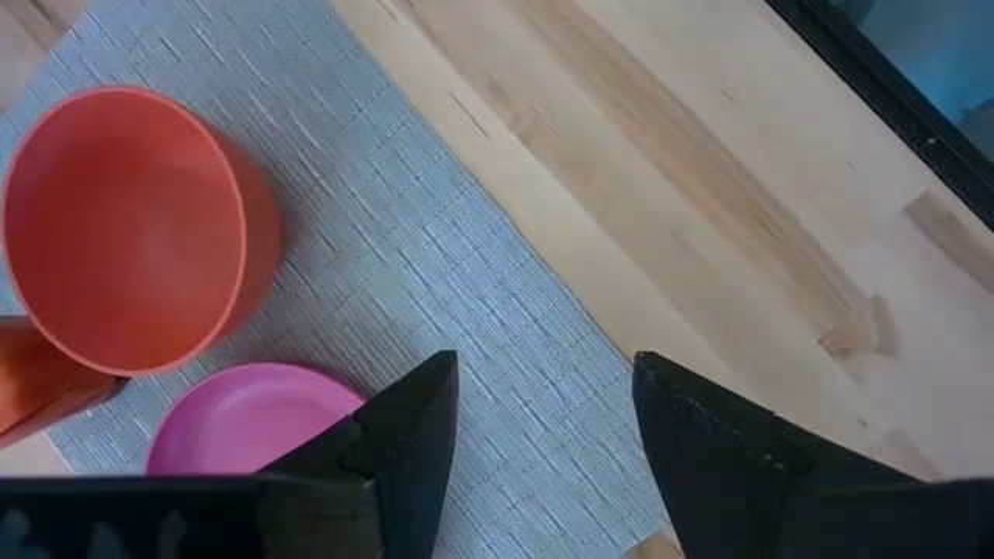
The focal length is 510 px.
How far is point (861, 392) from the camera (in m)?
0.268
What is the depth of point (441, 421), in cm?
8.8
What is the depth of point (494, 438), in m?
0.307
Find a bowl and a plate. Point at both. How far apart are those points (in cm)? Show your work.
Bowl: pixel (126, 233), depth ≈ 31.1 cm
Plate: pixel (250, 427), depth ≈ 33.5 cm
Difference across the image ≈ 14.4 cm
Depth difference = 33.5 − 31.1 = 2.4 cm
Distance = √(difference across the image² + depth difference²) = √(14.4² + 2.4²) = 14.6 cm
